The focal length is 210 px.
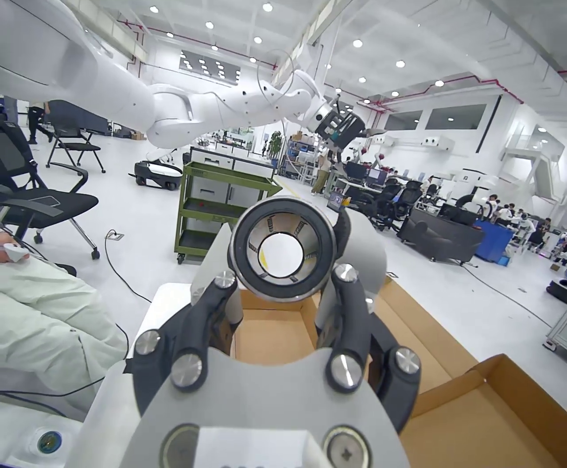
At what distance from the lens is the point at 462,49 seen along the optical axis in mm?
3292

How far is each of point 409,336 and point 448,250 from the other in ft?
11.695

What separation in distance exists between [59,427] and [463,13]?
17.353 feet

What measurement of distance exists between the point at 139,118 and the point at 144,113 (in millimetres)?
13

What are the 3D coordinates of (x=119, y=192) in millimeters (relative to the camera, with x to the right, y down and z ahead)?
(-2067, -456, 2780)

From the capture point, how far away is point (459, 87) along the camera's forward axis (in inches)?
185.26

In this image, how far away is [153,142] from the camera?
0.462 metres

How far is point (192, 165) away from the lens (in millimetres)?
1658

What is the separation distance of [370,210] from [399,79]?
3937 millimetres

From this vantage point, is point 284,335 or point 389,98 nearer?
point 284,335

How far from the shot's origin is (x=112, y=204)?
2393 millimetres

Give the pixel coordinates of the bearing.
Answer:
(284,287)

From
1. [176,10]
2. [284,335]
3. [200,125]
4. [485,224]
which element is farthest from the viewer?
[176,10]

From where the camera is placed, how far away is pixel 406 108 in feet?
20.284

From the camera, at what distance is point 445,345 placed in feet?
1.414

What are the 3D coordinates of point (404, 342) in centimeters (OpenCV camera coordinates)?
(29.2, 26.3, 45.9)

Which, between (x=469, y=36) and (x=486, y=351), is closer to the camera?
(x=486, y=351)

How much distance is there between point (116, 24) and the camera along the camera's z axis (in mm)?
5439
